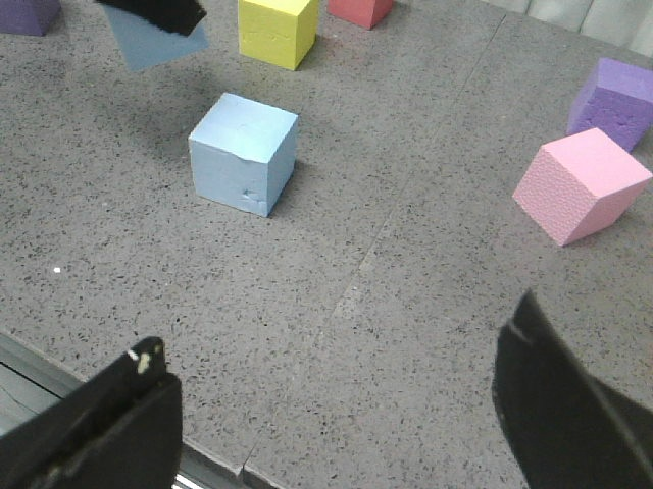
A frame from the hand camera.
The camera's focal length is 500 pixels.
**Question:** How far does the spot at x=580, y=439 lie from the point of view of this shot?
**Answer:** Roughly 3.1 inches from the viewpoint.

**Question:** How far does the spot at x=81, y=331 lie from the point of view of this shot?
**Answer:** Roughly 12.5 inches from the viewpoint.

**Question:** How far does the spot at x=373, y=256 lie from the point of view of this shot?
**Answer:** Roughly 15.0 inches from the viewpoint.

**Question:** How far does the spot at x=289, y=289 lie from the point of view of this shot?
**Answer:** Roughly 13.9 inches from the viewpoint.

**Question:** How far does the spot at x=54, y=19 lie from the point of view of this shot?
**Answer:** Roughly 20.7 inches from the viewpoint.

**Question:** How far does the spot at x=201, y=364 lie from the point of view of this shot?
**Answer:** Roughly 12.3 inches from the viewpoint.

